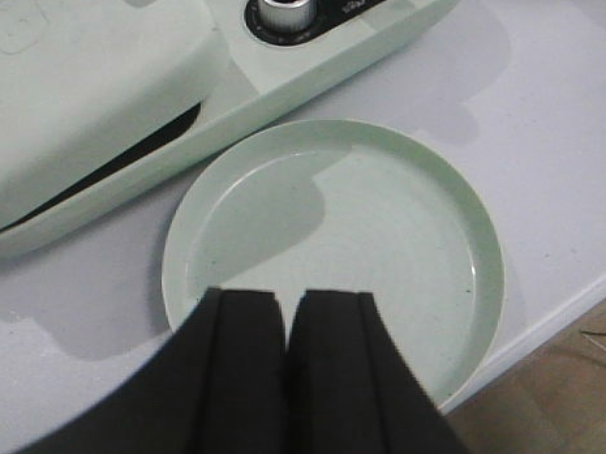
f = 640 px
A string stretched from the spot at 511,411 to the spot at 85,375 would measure 897mm.
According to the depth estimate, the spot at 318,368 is 90mm from the camera.
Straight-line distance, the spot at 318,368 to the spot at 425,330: 265mm.
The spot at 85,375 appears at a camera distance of 344mm.
